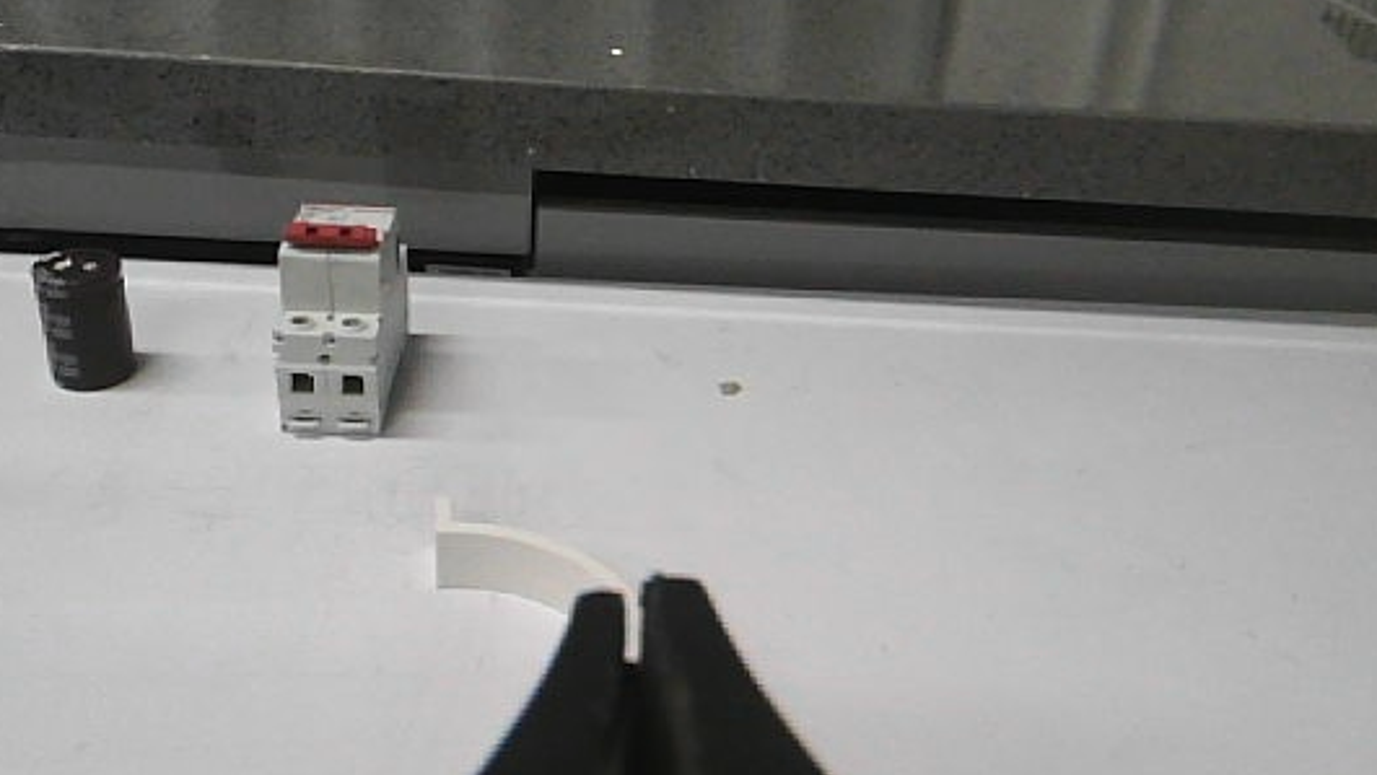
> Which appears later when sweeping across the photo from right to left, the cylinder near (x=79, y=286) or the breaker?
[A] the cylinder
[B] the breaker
[A]
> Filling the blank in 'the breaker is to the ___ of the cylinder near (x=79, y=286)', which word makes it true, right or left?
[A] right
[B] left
[A]
